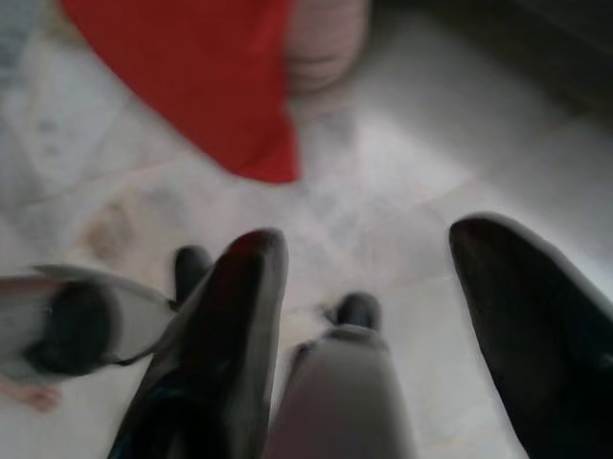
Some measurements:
How far away does the point at column 235, row 254 sit from the point where this was shot?
1) 75 millimeters
2) 35 millimeters
-> 1
How far away does the point at column 469, row 423 sit from the point where this was shot?
1) 591 millimeters
2) 1148 millimeters
-> 1
How far away does the point at column 312, row 39 sit from the point where this was shot?
1) 958 millimeters
2) 4269 millimeters
3) 454 millimeters
4) 2023 millimeters
-> 3
How far away does the point at column 332, row 164 sit from the point where this was shot?
1) 367 millimeters
2) 1883 millimeters
3) 1092 millimeters
4) 633 millimeters
-> 4
